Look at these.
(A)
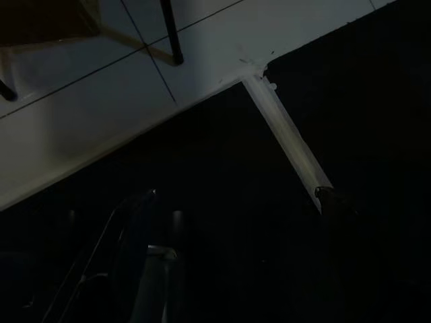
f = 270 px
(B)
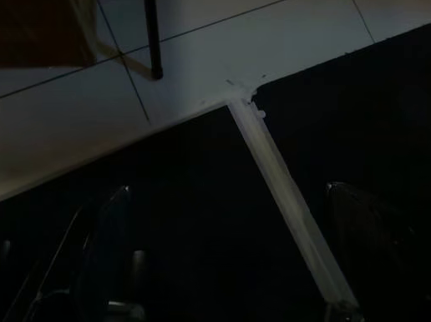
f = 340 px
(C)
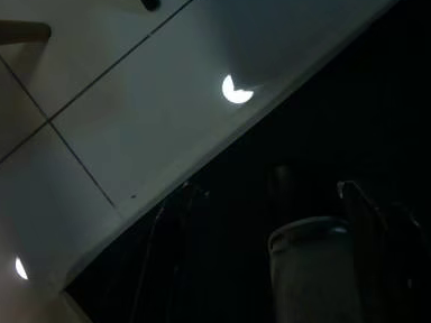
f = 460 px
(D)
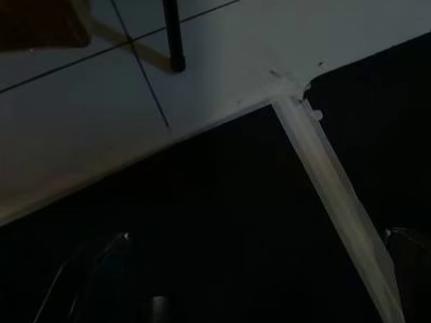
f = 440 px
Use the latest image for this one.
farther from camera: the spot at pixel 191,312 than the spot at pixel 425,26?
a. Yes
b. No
b.
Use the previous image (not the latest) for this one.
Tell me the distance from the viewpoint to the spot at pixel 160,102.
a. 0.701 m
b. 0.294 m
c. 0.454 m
a.
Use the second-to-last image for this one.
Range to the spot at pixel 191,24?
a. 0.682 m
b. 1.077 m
a.
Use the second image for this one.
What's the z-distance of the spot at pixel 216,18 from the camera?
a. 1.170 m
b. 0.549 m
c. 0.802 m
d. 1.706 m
c.
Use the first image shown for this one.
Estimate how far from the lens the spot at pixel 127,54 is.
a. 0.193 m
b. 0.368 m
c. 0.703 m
c.
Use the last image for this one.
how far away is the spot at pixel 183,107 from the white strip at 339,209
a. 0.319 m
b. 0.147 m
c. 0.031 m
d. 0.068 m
a.
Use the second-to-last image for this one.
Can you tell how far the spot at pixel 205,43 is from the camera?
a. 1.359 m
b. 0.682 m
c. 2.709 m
b.
